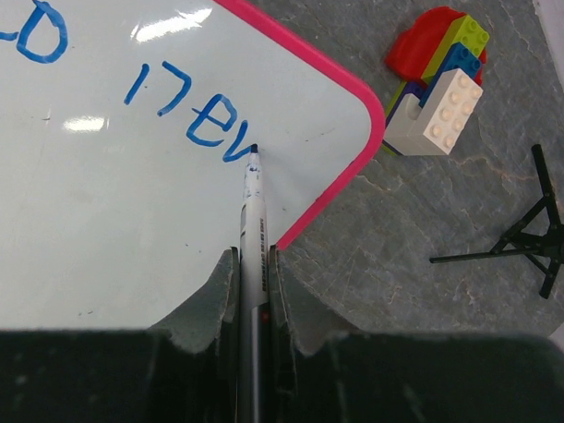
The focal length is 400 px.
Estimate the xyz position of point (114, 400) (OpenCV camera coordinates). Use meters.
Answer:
(-0.013, 0.014, 0.030)

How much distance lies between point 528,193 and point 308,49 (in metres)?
0.433

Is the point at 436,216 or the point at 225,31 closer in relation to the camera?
the point at 225,31

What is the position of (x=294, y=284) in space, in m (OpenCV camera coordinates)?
(0.003, 0.020, 0.108)

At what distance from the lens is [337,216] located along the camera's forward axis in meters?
0.390

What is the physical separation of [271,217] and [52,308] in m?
0.167

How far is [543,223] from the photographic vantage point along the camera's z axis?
0.473 m

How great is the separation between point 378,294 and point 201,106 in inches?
12.48

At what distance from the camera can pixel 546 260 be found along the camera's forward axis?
47.0 cm

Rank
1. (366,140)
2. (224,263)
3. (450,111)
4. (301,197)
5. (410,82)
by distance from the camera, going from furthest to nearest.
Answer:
(410,82) > (450,111) > (301,197) > (366,140) > (224,263)

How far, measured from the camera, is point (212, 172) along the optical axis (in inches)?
7.10

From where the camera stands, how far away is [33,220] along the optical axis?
20.3cm

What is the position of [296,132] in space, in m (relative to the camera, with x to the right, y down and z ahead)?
(0.006, -0.033, 0.167)

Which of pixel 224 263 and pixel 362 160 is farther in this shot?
pixel 362 160

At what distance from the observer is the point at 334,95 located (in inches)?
6.15

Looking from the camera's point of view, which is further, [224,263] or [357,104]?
[357,104]

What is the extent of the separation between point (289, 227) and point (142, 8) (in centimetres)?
11.5

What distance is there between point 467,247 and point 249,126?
1.214 feet

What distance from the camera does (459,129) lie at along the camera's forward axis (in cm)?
33.3

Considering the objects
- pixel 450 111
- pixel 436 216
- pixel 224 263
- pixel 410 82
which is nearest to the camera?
pixel 224 263

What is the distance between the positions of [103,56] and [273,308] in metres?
0.118

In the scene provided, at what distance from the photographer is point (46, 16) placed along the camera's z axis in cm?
13.8

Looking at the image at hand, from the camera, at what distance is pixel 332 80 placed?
0.153 metres
